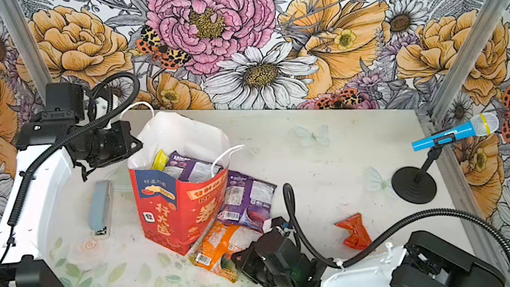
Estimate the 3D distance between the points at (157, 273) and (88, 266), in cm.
16.4
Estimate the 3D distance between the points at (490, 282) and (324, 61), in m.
0.77
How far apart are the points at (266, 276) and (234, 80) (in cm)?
61.4
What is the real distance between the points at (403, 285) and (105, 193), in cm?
74.0
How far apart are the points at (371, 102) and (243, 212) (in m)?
0.59
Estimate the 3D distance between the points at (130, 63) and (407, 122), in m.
0.88
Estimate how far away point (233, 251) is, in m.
0.91
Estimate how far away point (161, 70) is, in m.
1.16
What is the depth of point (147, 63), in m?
1.14
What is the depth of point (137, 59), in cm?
112.5
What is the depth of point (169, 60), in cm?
112.9
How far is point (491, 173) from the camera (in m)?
1.02
